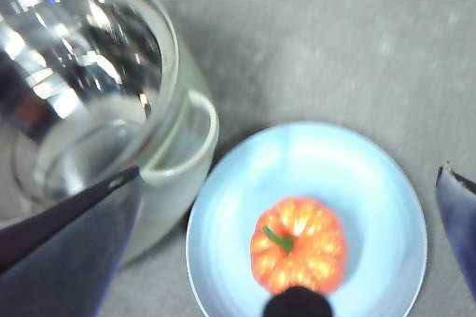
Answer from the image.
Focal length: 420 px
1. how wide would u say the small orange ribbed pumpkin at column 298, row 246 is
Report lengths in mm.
72 millimeters
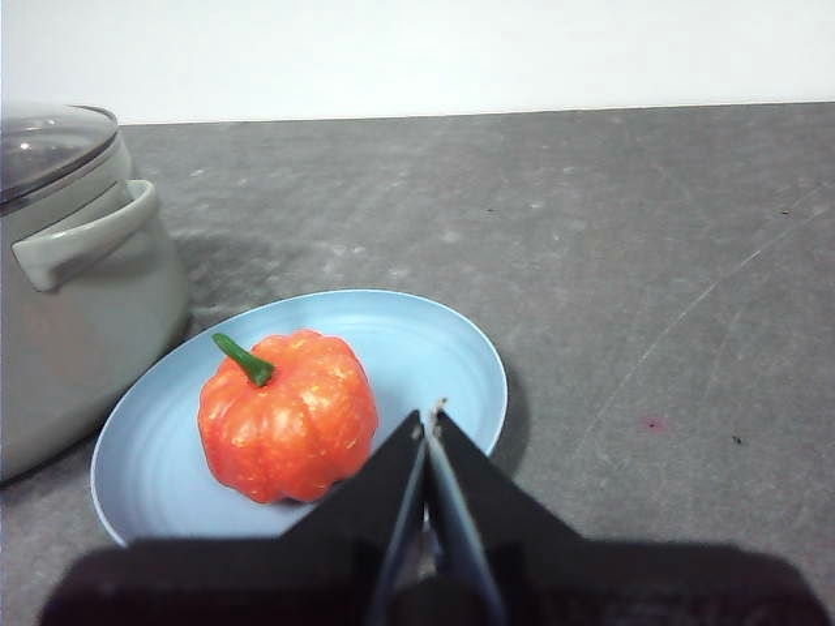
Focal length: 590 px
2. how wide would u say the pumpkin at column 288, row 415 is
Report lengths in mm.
74 millimeters
